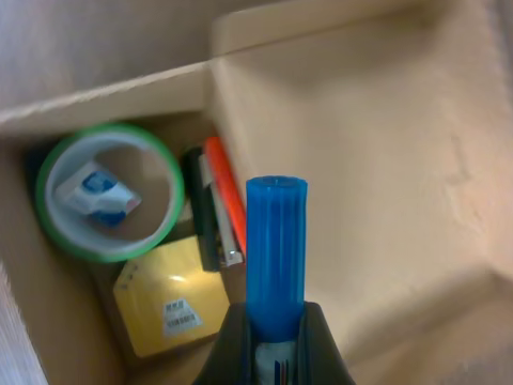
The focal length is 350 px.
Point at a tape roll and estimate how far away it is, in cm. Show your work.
Position in the image: (93, 246)
Edges: (40, 216), (180, 170)
Span in the image = √((180 − 40)² + (216 − 170)²) = 147 px
Physical span ≈ 9.1 cm
Depth = focal length × physical span ÷ span in the image = 350 × 9.1 ÷ 147 = 21.7 cm
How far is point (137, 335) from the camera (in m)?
0.264
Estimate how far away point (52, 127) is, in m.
0.201
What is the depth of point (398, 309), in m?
0.212
